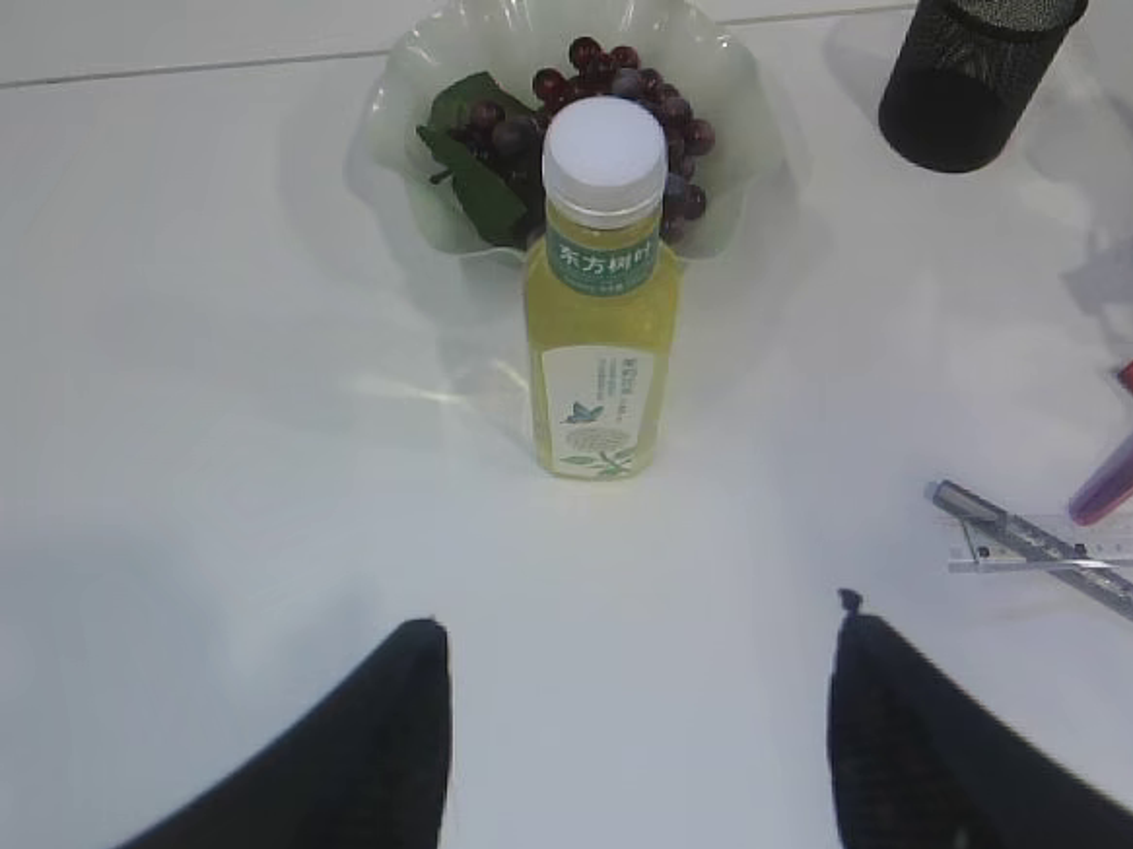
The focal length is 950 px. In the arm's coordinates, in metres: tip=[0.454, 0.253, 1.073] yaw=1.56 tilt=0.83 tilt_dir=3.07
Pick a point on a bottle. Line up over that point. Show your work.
Bottle: at (603, 272)
Going straight down, the gripper lands at: (579, 845)
Gap right in the image ~ -0.001 m
Gap up in the image ~ 0.175 m
Image right, in the arm's axes = (cos(yaw), sin(yaw)) = (cos(1.56), sin(1.56)) = (0.011, 1.000)
Image up, in the arm's axes = (-sin(yaw), cos(yaw)) = (-1.000, 0.011)
Move = gap right * image right + gap up * image up = -0.001 * (0.011, 1.000) + 0.175 * (-1.000, 0.011) = (-0.175, 0.001) m
New position = tip + move = (0.454, 0.253) + (-0.175, 0.001) = (0.279, 0.254) m
Distance to move = sqrt((-0.175)**2 + 0.001**2) = 0.175 m
Already lined up (within 0.02 m)? 0.175 >= 0.02, so no
